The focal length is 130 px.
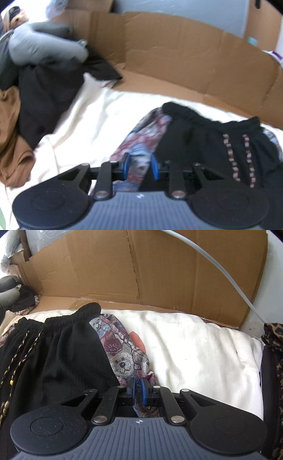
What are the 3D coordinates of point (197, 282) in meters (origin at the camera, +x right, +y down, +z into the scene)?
(0.102, -0.120, 0.198)

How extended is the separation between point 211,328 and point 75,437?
216 mm

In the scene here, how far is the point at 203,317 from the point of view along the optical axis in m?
0.25

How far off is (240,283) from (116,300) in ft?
0.94

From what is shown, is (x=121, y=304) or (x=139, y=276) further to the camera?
(x=121, y=304)

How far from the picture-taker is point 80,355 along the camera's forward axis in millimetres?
166

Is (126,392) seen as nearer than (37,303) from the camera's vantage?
Yes

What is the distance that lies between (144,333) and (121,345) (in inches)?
2.12

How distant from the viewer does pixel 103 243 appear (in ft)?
0.68

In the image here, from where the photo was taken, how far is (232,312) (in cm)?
20.1

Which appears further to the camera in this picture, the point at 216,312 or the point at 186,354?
the point at 216,312

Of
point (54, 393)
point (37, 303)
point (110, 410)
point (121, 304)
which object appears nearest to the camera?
point (110, 410)

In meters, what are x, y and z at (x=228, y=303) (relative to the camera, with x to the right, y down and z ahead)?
(0.165, -0.086, 0.193)

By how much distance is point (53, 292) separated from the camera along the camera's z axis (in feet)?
1.38

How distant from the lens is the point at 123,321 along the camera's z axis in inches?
9.26

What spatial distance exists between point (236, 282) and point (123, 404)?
0.24 meters

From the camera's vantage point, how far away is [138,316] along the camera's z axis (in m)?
0.23

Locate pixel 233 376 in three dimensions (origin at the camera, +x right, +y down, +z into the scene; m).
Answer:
(0.129, 0.037, 0.146)

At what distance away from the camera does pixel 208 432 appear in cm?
4.3

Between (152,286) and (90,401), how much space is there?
0.815 feet

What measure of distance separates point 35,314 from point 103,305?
0.25 metres

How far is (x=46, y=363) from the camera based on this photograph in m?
0.17

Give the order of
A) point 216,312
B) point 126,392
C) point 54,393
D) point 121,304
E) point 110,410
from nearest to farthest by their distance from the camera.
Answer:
point 110,410 → point 126,392 → point 54,393 → point 216,312 → point 121,304
